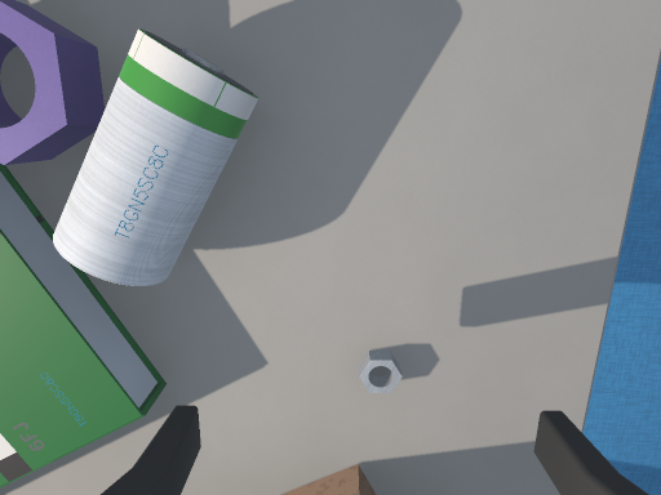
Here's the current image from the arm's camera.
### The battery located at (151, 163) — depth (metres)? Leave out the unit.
0.106

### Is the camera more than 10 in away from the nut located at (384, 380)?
No.

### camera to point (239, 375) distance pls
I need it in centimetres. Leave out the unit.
15.9

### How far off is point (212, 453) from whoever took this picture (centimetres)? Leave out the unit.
16.8

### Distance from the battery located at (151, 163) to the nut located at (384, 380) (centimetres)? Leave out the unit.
10.4

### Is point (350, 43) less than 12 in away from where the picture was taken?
Yes.

